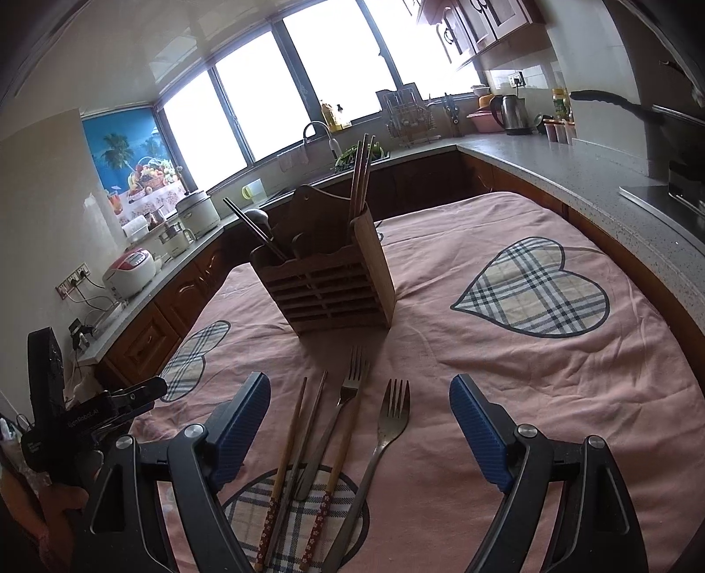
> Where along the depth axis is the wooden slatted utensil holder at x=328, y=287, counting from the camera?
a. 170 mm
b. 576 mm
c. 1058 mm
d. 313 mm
d
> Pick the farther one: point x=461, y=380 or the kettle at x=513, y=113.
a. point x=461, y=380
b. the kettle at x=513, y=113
b
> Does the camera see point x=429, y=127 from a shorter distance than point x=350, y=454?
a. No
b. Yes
a
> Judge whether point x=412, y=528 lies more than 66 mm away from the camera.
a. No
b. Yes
b
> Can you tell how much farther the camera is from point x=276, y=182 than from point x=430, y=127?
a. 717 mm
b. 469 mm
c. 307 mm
b
